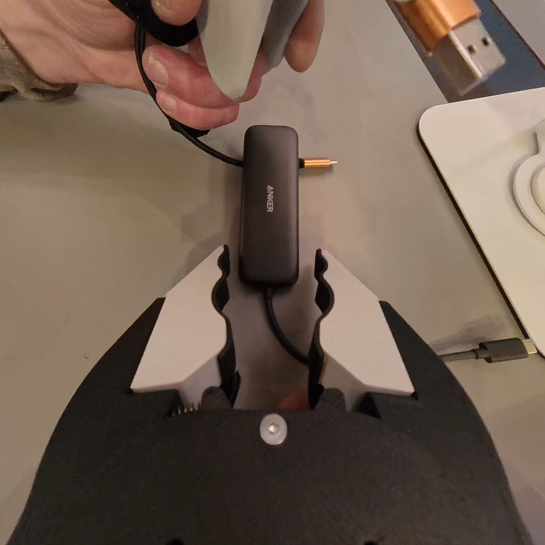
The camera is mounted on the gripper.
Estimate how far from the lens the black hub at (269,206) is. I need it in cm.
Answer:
15.3 cm.
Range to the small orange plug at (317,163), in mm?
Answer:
178 mm.
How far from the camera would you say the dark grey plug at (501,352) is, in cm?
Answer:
14.4 cm.
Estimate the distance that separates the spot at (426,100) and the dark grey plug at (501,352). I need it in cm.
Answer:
21.9 cm.
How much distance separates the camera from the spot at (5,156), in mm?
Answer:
179 mm.
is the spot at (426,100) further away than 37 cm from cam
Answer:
Nope.
